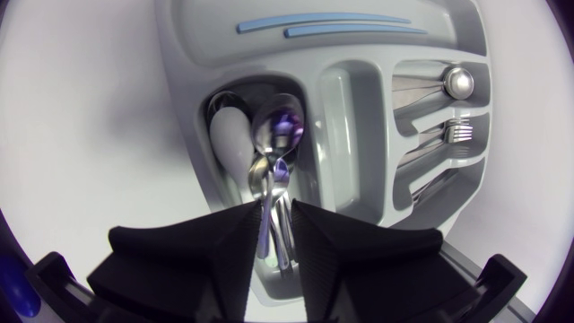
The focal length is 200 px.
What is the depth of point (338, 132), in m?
0.146
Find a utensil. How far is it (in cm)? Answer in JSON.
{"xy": [230, 128], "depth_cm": 10.7}
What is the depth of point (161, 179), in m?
0.130
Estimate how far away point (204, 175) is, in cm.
10.8
